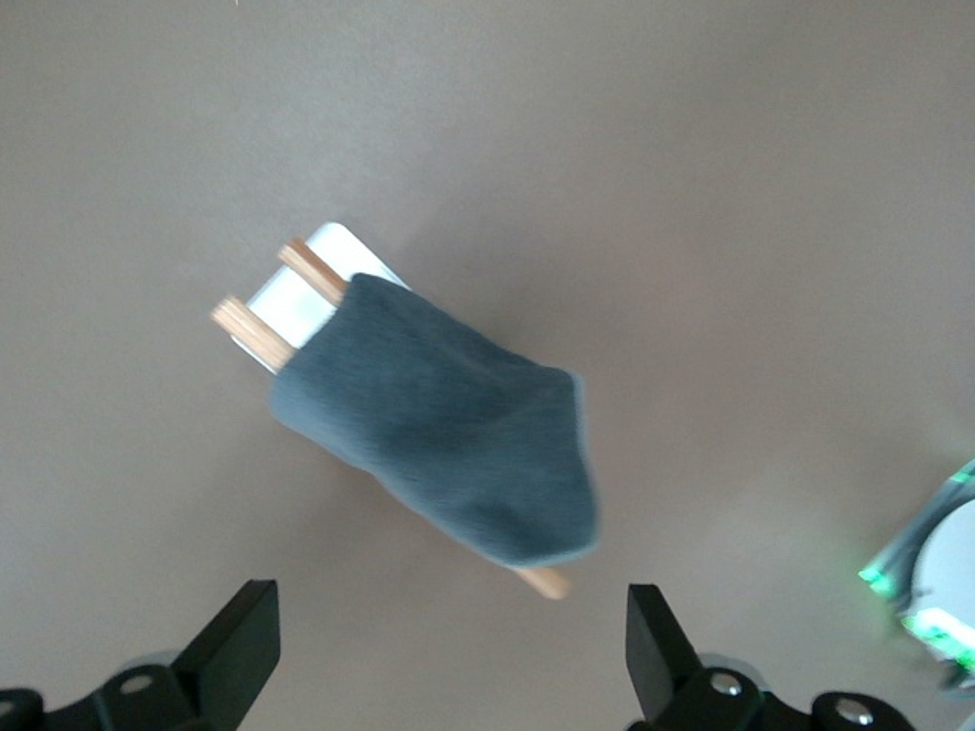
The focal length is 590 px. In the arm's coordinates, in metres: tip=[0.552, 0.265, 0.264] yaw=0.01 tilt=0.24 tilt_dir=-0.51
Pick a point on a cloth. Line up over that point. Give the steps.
Cloth: pixel (444, 433)
Where the gripper would land: (414, 441)
Gap right in the image ≈ 0.016 m
Gap up in the image ≈ 0.001 m
Image right, in the arm's axes = (cos(yaw), sin(yaw)) = (cos(0.01), sin(0.01)) = (1.000, 0.010)
Image up, in the arm's axes = (-sin(yaw), cos(yaw)) = (-0.010, 1.000)
Move = gap right × image right + gap up × image up = 0.016 × (1.000, 0.010) + 0.001 × (-0.010, 1.000) = (0.016, 0.001) m
Goal = tip + move = (0.552, 0.265) + (0.016, 0.001) = (0.568, 0.266) m
Length of the move = √(0.016² + 0.001²) = 0.016 m
Lined up before the move (within 0.02 m)? 0.016 < 0.02, so yes
